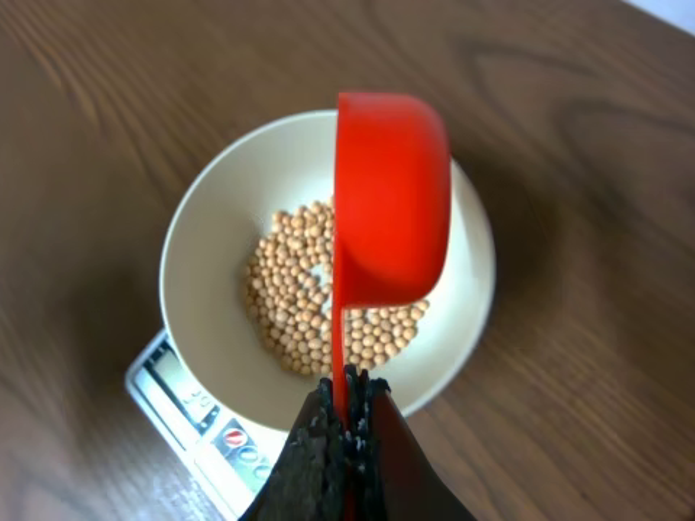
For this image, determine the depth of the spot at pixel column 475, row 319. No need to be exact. Estimated at 21 cm.
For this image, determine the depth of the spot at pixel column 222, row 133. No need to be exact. Estimated at 38 cm.
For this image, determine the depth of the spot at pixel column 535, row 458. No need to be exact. Estimated at 29 cm.
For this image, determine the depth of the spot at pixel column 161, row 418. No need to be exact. Estimated at 31 cm.
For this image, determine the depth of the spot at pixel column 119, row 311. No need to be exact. Estimated at 35 cm.
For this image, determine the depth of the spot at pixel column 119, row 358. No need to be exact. Estimated at 34 cm.
